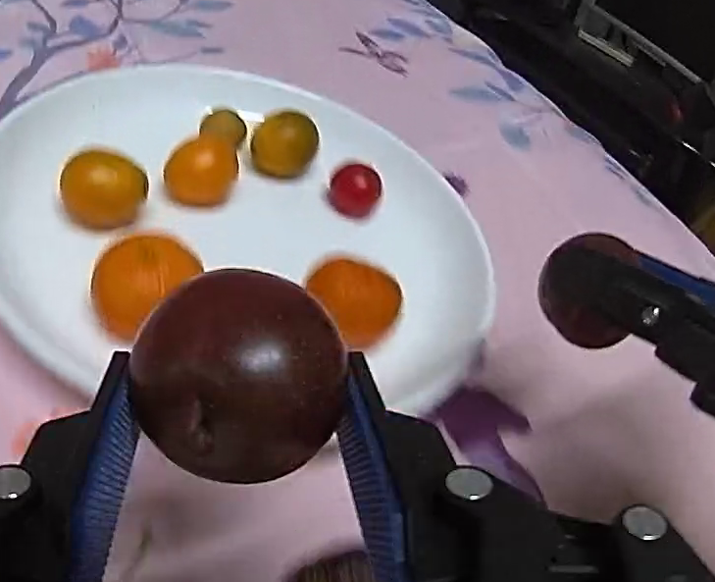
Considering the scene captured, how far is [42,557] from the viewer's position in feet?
0.204

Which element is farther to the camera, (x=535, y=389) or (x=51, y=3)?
(x=51, y=3)

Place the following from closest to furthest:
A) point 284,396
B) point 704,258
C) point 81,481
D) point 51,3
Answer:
point 81,481 → point 284,396 → point 51,3 → point 704,258

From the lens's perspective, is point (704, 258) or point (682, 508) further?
point (704, 258)

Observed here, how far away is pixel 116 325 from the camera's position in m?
0.210

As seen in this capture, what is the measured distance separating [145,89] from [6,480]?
0.297m

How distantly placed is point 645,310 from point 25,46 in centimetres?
38.9

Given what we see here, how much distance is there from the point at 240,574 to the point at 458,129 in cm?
36.4

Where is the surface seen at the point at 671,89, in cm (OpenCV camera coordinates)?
(78.1, -44.6, 126.2)

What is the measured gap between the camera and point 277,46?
0.463 meters

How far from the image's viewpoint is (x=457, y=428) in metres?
0.259

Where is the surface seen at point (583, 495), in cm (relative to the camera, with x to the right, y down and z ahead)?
(10.7, 9.5, 25.6)

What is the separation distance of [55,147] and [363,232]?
16.9 cm

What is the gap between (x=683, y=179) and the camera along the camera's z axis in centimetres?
102.7

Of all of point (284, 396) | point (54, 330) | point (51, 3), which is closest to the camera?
point (284, 396)

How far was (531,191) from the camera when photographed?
419mm

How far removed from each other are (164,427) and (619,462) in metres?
0.250

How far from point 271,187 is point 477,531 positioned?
0.903 feet

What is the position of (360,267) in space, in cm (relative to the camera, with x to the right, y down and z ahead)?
(0.1, -1.0, 24.8)

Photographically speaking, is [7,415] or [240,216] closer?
[7,415]

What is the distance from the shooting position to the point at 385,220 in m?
0.339

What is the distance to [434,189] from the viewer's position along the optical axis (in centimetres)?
33.8

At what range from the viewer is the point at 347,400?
11.2cm
